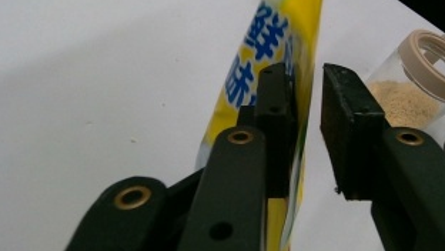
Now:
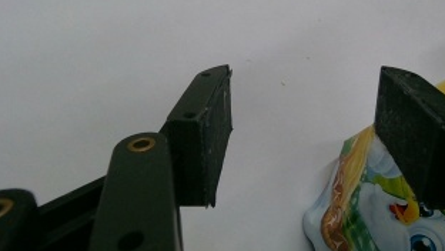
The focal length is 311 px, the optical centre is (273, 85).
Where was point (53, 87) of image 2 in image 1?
out of view
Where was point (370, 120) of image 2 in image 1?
hidden
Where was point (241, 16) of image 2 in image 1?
[81, 71]
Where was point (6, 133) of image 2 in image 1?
out of view
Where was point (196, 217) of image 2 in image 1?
out of view
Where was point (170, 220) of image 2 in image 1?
on the gripper
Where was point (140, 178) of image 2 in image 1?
on the gripper
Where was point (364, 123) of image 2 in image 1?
hidden
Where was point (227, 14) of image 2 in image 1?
[61, 72]
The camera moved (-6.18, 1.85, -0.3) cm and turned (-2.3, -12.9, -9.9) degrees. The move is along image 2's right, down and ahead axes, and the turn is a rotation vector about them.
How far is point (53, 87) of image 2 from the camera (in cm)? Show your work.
Match in image 1: out of view, so can't triangulate
Depth by eye ≈ 19.3 cm
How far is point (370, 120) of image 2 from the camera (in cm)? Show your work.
Match in image 1: hidden, so can't triangulate
Depth by eye ≈ 25.8 cm
